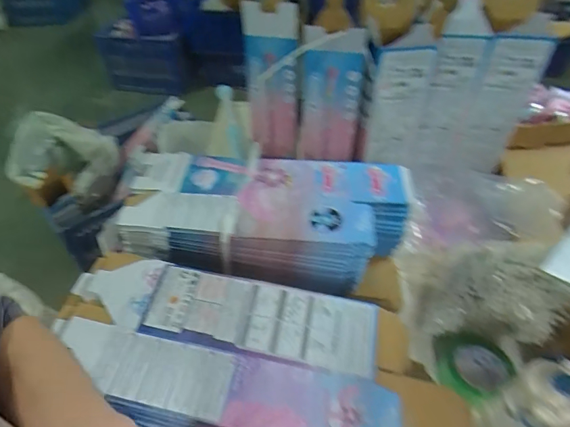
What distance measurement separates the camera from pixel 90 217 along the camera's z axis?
151.6 centimetres

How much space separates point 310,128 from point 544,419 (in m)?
0.693

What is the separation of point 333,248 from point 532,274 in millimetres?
372

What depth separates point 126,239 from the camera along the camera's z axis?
685mm

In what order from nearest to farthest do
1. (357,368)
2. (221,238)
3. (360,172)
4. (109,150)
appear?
(357,368) < (221,238) < (360,172) < (109,150)

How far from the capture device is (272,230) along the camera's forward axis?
640mm

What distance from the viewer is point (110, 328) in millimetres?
495

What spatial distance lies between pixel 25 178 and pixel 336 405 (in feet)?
5.270

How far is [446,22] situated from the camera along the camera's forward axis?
2.809 feet

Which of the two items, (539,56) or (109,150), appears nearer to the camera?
(539,56)

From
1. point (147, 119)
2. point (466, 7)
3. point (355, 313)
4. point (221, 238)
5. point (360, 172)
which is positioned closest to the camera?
point (355, 313)

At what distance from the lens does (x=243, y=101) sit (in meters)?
1.501

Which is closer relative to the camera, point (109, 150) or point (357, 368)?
point (357, 368)

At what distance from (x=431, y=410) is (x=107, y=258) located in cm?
46.4

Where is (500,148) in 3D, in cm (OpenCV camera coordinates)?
(53.1, -16.2, 100.4)

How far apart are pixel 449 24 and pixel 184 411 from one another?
2.938 feet

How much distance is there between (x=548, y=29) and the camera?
85.3 cm

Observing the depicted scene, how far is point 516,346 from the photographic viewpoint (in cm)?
75.1

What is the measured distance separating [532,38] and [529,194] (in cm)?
33.7

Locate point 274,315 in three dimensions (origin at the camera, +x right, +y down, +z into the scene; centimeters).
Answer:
(-1.4, 13.7, 52.2)

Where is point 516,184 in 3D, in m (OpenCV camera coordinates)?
(0.533, -0.066, 0.938)

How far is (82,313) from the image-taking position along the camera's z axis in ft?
1.683

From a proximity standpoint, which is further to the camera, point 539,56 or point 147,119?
point 147,119
